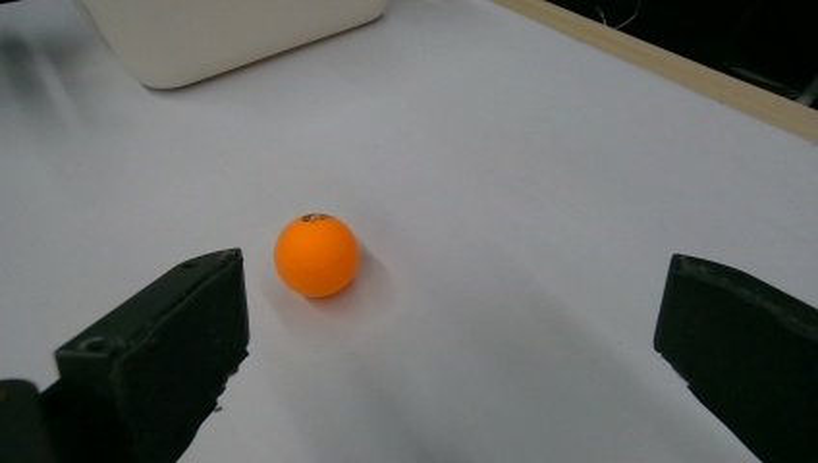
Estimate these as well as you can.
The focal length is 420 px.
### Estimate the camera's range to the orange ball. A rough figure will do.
7 inches

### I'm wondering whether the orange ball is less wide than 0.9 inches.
no

